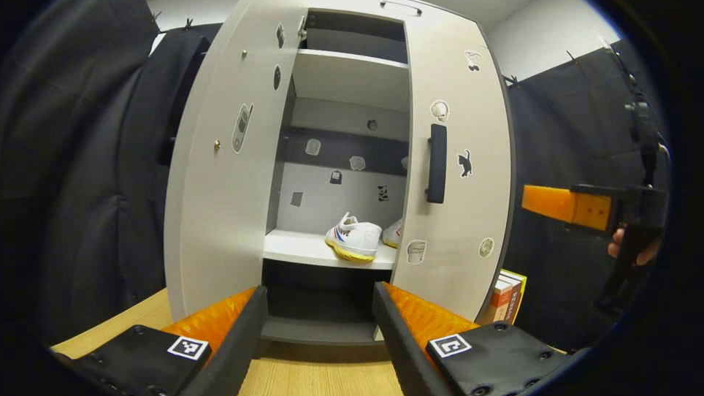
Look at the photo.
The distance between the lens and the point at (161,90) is 626 mm.
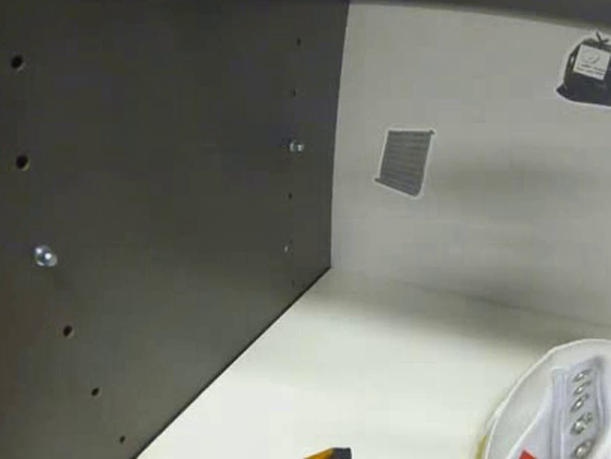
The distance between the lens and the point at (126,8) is 134 mm.
